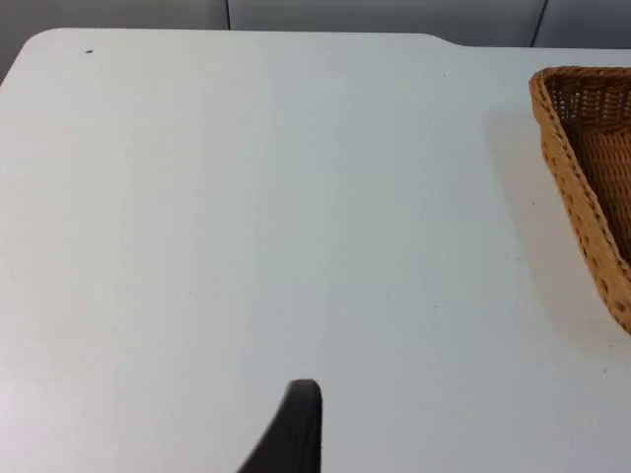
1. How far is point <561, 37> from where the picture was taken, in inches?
Point <561, 37> lies at roughly 33 in from the camera.
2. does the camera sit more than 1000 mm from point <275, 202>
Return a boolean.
False
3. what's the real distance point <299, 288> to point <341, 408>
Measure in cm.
The vector from point <299, 288> to point <341, 408> has a length of 11 cm.
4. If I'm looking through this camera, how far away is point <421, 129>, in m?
The range from the camera to point <421, 129> is 0.65 m.
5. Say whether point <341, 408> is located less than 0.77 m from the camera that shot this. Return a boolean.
True
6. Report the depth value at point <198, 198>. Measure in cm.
Looking through the camera, point <198, 198> is about 58 cm away.
